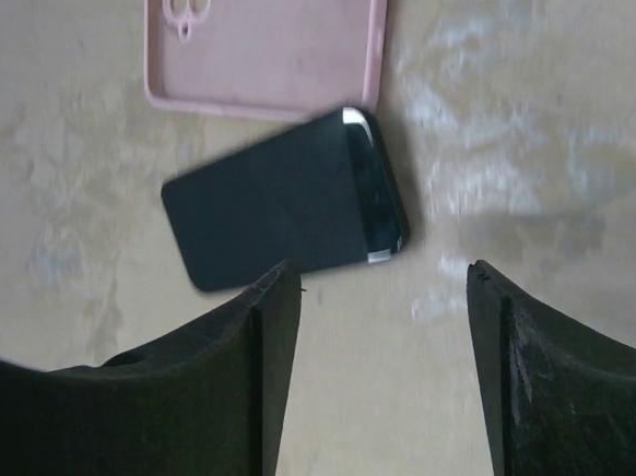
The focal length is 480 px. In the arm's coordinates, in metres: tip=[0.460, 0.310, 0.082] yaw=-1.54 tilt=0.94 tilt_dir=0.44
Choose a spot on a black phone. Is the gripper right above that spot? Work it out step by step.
Black phone: at (294, 200)
Spot straight below the gripper: (458, 248)
Error right in the picture ≈ -0.080 m
Error up in the picture ≈ 0.020 m
Picture right, in the arm's axes = (cos(yaw), sin(yaw)) = (cos(-1.54), sin(-1.54)) = (0.031, -1.000)
Picture up, in the arm's axes = (-sin(yaw), cos(yaw)) = (1.000, 0.031)
Move = error right · picture right + error up · picture up = -0.080 · (0.031, -1.000) + 0.020 · (1.000, 0.031) = (0.018, 0.081) m
New position = tip + move = (0.460, 0.310) + (0.018, 0.081) = (0.478, 0.391) m
Length of the move = √(0.018² + 0.081²) = 0.083 m
Lined up (within 0.02 m)? 0.083 ≥ 0.02, so no
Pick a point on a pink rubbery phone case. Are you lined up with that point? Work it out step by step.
Pink rubbery phone case: at (266, 50)
Spot straight below the gripper: (458, 248)
Error right in the picture ≈ -0.100 m
Error up in the picture ≈ 0.097 m
Picture right, in the arm's axes = (cos(yaw), sin(yaw)) = (cos(-1.54), sin(-1.54)) = (0.031, -1.000)
Picture up, in the arm's axes = (-sin(yaw), cos(yaw)) = (1.000, 0.031)
Move = error right · picture right + error up · picture up = -0.100 · (0.031, -1.000) + 0.097 · (1.000, 0.031) = (0.094, 0.103) m
New position = tip + move = (0.460, 0.310) + (0.094, 0.103) = (0.554, 0.413) m
Length of the move = √(0.094² + 0.103²) = 0.139 m
Lined up (within 0.02 m)? 0.139 ≥ 0.02, so no
